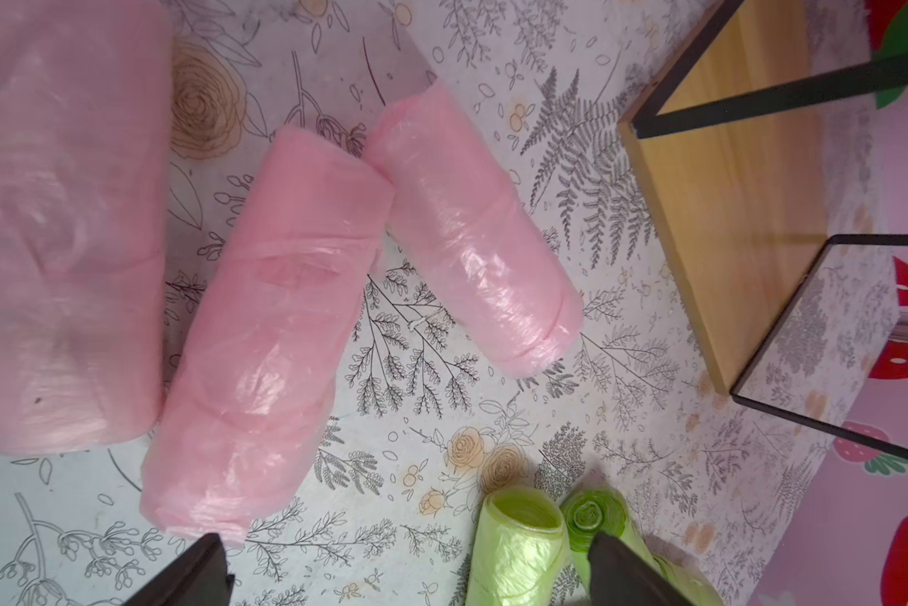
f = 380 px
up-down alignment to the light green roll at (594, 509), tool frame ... 148mm down.
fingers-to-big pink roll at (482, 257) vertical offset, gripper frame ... 42mm up.
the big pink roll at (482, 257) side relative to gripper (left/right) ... Right.
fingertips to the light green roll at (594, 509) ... 240mm.
